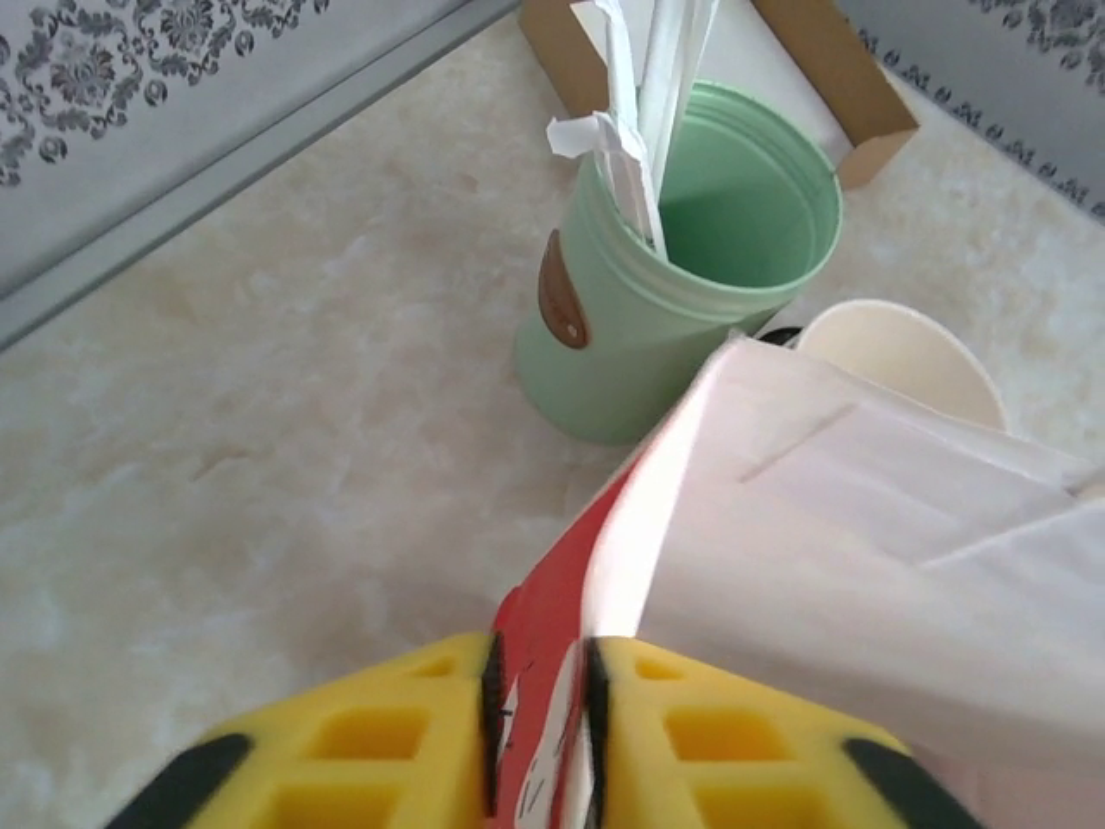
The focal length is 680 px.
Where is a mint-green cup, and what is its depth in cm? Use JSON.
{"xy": [624, 327], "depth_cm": 27.9}
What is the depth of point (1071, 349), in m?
0.494
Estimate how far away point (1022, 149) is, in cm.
62.7
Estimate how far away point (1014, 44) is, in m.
0.578
